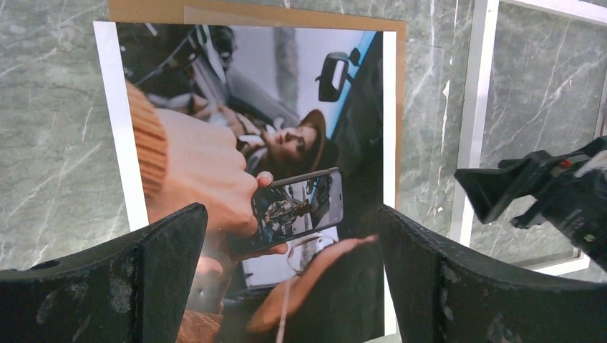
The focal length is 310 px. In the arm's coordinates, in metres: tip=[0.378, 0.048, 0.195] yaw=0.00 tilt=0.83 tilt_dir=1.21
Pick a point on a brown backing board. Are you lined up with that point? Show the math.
Brown backing board: pixel (251, 14)
Where the gripper would land if lowered straight down: (233, 169)
Error right in the picture ≈ 0.019 m
Error up in the picture ≈ 0.152 m
Picture right, in the arm's axes = (cos(yaw), sin(yaw)) = (cos(0.00), sin(0.00)) = (1.000, 0.000)
Picture up, in the arm's axes = (-sin(yaw), cos(yaw)) = (0.000, 1.000)
Move = error right × picture right + error up × picture up = 0.019 × (1.000, 0.000) + 0.152 × (0.000, 1.000) = (0.019, 0.152) m
Target = tip + move = (0.378, 0.048) + (0.019, 0.152) = (0.397, 0.200) m
Length of the move = √(0.019² + 0.152²) = 0.153 m
Lined up (within 0.02 m)? 0.153 ≥ 0.02, so no
